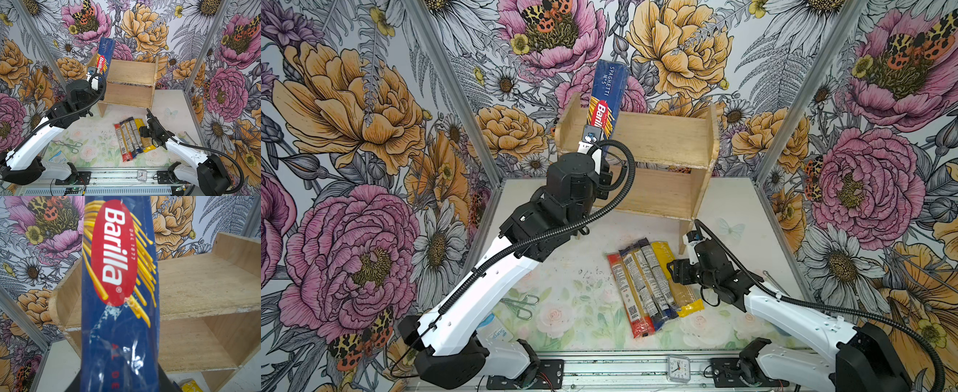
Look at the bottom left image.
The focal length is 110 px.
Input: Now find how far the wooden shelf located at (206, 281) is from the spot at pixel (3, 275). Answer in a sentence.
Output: The distance is about 72.9 centimeters.
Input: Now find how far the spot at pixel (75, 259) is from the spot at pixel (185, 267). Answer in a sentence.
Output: The distance is about 43.2 centimeters.
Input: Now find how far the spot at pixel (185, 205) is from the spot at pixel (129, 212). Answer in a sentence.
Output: The distance is about 53.2 centimeters.
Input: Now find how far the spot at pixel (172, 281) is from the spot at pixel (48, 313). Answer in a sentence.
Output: The distance is about 65.7 centimeters.
